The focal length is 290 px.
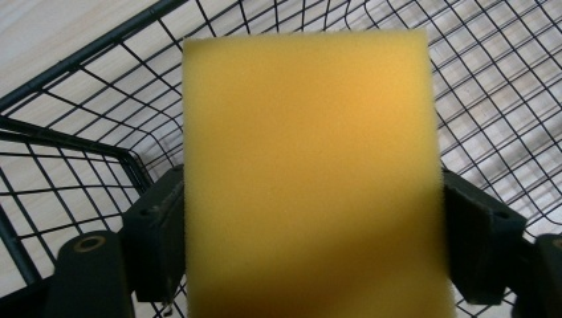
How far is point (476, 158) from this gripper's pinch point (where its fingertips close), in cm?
9.8

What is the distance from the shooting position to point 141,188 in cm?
14.7

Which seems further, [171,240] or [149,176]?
[149,176]

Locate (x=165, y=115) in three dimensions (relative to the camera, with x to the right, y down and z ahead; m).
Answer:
(-0.062, -0.023, 0.153)

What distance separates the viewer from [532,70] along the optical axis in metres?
0.149

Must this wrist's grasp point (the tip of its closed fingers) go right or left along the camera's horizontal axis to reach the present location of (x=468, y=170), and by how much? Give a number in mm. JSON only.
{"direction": "right", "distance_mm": 87}

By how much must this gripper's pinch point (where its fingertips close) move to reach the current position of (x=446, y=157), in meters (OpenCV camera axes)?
(0.076, -0.009, 0.035)

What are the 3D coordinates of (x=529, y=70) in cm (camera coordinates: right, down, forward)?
(13.0, -4.6, 15.0)

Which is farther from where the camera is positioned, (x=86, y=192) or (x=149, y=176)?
(x=149, y=176)

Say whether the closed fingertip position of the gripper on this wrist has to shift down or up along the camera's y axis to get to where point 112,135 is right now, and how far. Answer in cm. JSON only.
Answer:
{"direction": "up", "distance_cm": 2.0}

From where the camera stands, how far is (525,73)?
151mm

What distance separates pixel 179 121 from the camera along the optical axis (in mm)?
153

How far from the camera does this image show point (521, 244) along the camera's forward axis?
6.4cm

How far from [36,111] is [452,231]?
20.2 cm

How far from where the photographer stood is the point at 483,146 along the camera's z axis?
5.85 inches

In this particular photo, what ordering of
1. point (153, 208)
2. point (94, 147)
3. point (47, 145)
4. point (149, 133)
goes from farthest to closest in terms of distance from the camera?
point (149, 133)
point (94, 147)
point (47, 145)
point (153, 208)

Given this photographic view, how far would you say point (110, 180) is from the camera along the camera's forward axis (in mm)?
152

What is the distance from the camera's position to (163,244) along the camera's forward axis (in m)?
0.065

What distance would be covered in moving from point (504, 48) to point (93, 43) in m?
0.188

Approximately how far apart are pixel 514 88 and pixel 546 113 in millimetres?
21

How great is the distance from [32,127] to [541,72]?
227mm

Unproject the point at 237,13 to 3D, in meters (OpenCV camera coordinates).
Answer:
(-0.024, -0.080, 0.158)

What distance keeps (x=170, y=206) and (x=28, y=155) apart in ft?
0.188

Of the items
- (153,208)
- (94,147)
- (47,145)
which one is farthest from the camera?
(94,147)

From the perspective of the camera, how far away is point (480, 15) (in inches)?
6.07

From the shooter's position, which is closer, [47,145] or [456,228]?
[456,228]
